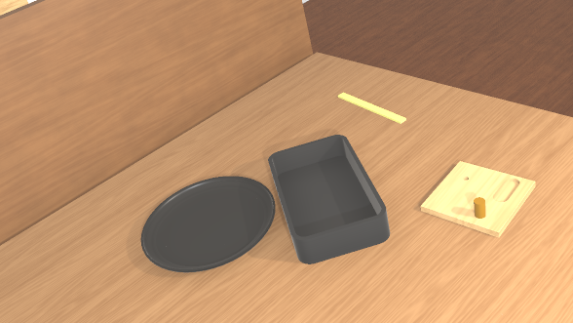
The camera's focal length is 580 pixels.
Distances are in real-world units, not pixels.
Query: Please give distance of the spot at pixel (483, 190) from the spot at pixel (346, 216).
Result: 164 millimeters
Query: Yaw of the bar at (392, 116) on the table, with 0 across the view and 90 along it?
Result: 53°
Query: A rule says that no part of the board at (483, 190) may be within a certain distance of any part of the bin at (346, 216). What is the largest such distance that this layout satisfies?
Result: 46 millimeters
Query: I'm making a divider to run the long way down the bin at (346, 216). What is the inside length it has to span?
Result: 176 millimeters
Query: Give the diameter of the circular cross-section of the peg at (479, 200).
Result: 12 millimeters
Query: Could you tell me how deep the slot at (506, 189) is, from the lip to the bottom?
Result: 5 millimeters
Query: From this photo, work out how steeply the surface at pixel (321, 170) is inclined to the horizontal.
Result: 0°
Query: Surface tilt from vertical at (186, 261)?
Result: 89°
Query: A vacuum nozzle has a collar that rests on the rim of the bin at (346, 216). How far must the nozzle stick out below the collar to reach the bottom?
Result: 32 millimeters
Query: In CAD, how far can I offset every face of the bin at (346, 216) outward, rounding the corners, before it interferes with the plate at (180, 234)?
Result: 7 millimeters
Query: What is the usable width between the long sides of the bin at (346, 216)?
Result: 101 millimeters
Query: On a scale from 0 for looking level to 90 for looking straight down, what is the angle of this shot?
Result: 34°
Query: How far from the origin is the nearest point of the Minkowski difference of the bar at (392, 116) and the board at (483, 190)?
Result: 135 millimeters
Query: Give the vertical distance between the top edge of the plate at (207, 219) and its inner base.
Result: 10 millimeters
